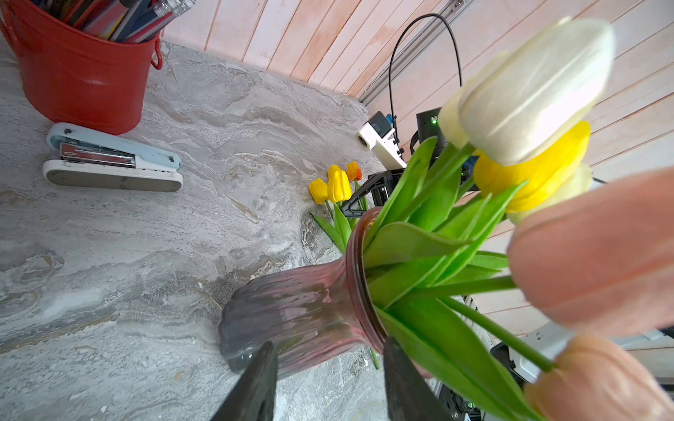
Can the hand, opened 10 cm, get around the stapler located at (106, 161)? yes
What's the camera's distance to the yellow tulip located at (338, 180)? About 42.3 cm from the camera.
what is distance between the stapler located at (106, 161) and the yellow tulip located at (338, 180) Straight line: 30.1 cm.
